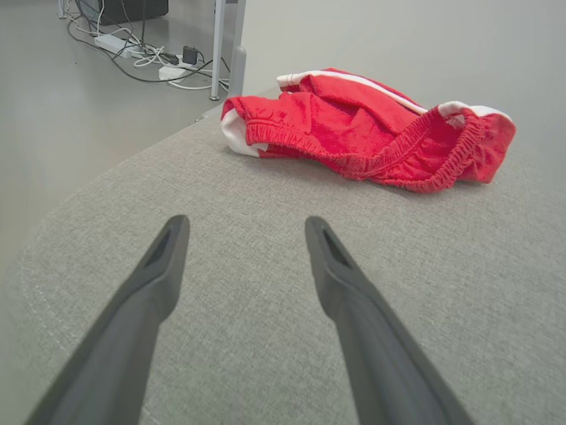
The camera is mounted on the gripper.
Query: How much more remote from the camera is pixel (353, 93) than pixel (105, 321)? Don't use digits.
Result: Eight inches
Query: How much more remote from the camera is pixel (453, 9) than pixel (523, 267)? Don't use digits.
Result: Fifteen inches
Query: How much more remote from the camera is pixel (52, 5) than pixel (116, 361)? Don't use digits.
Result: Sixty-three inches
